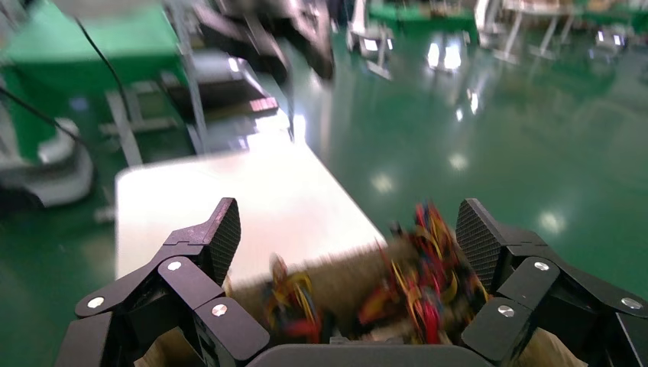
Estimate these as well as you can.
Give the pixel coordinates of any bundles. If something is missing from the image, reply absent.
(427, 279)
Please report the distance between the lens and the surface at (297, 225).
31.4 inches
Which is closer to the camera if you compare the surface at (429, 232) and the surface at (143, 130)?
The surface at (429, 232)
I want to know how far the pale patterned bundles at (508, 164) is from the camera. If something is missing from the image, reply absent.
absent
